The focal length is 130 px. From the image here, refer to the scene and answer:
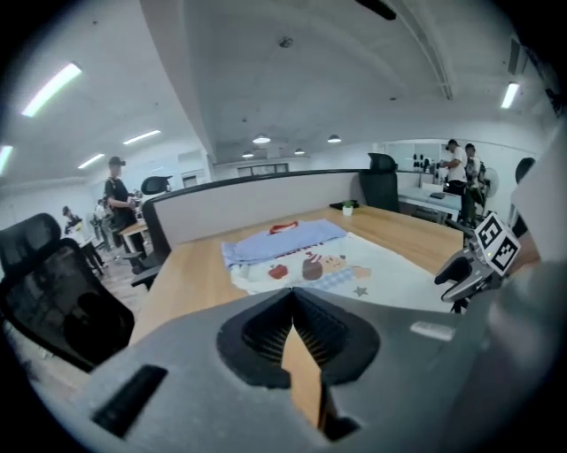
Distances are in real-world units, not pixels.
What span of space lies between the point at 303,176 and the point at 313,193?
131 millimetres

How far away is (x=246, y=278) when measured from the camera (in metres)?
0.325

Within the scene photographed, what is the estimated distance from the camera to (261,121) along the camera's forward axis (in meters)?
4.359

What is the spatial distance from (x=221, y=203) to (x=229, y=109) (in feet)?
14.712

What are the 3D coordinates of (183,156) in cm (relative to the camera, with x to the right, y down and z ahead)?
(-369.8, -240.7, 373.2)

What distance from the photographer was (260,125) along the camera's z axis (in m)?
4.619

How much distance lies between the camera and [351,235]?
0.480 m

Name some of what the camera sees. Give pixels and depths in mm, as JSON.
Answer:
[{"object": "grey partition screen", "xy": [257, 208], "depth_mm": 724}]

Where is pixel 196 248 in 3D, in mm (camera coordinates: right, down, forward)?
(-410, 108, 523)

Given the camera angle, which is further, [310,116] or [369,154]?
[310,116]

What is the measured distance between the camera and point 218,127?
407.7 cm

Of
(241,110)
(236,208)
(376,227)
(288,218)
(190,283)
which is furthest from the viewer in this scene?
(241,110)

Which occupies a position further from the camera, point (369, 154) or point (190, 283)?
point (369, 154)

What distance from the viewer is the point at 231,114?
11.390 feet

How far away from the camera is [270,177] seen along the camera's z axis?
2.324 feet

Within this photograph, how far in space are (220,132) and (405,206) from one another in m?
6.244

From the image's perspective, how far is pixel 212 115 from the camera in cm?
320.4

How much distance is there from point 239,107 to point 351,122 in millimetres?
4407
